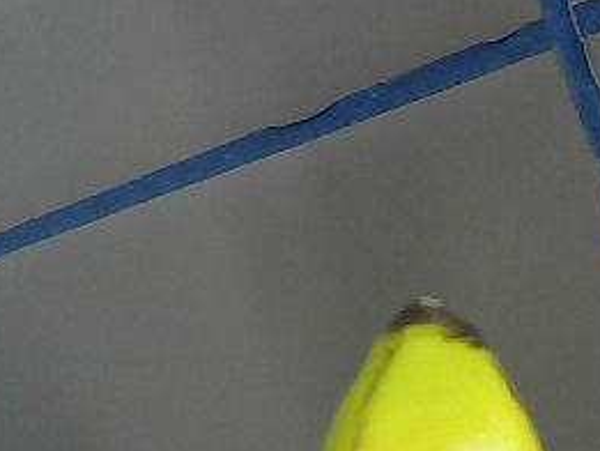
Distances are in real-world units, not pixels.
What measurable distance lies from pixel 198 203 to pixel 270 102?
0.169 feet

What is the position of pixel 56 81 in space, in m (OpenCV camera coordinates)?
(-0.099, -0.059, 0.433)

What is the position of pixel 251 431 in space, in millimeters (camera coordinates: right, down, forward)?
(-18, 77, 407)

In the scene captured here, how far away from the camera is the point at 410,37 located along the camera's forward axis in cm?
34.3

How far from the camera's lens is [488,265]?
0.342m

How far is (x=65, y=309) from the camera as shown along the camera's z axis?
1.482 feet

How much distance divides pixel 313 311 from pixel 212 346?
50 mm

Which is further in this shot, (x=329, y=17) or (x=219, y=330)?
(x=219, y=330)

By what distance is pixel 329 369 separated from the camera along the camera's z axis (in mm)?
383

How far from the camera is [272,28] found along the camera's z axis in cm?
37.2

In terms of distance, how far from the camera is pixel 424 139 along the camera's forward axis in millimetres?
347

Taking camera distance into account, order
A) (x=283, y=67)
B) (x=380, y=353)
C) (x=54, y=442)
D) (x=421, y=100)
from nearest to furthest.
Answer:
1. (x=380, y=353)
2. (x=421, y=100)
3. (x=283, y=67)
4. (x=54, y=442)

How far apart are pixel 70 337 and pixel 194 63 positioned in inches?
5.29

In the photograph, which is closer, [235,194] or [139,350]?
[235,194]

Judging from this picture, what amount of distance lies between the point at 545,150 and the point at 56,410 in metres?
0.249

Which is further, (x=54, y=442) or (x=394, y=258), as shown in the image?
(x=54, y=442)

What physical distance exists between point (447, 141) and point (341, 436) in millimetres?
210

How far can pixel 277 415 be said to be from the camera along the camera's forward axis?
40.0cm

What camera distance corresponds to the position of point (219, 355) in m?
0.410

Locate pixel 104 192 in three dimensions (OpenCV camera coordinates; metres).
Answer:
(-0.078, -0.014, 0.429)

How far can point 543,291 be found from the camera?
333 millimetres

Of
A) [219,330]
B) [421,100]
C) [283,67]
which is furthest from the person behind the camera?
[219,330]

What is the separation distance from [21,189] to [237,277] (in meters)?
0.114
